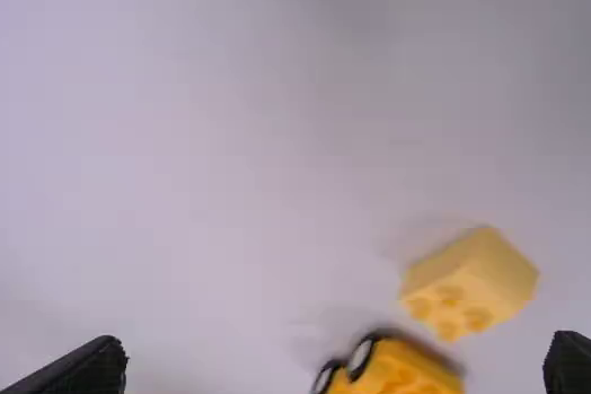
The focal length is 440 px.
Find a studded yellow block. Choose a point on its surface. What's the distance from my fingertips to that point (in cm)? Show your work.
Where the fingertips would meet: pixel (338, 359), depth ~ 9.5 cm
Studded yellow block: pixel (469, 283), depth ~ 16.1 cm
Ahead = object depth - fingertip depth = 16.1 - 9.5 = 6.6 cm
Right of the fingertips ~ 4.8 cm
Down from the fingertips ~ -0.3 cm
Total distance = sqrt(ahead**2 + right**2 + down**2) = sqrt(6.6**2 + 4.8**2 + (-0.3)**2) = 8.2 cm
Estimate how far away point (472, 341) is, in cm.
21.5
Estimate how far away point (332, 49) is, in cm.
13.9
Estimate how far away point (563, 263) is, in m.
0.168
